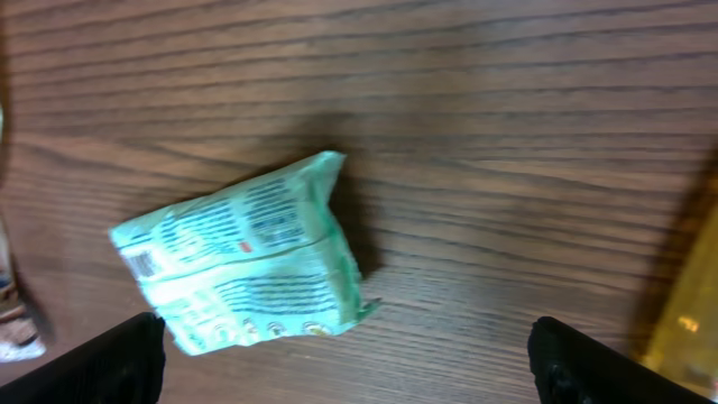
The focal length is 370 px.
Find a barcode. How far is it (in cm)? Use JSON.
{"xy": [143, 265], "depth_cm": 16.4}
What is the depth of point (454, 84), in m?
0.136
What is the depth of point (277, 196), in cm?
13.6
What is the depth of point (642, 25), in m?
0.119
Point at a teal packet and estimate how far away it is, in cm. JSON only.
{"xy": [238, 257], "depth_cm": 15.1}
